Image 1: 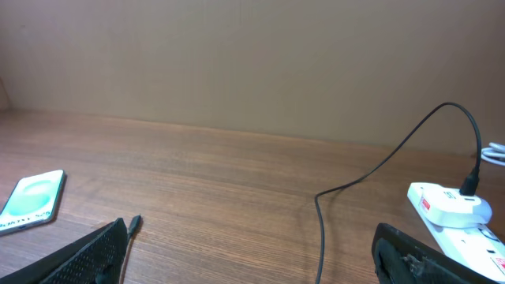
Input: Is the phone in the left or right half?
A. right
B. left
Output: B. left
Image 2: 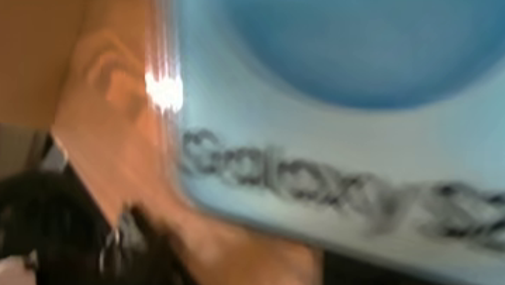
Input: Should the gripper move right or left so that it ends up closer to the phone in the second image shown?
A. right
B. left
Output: A. right
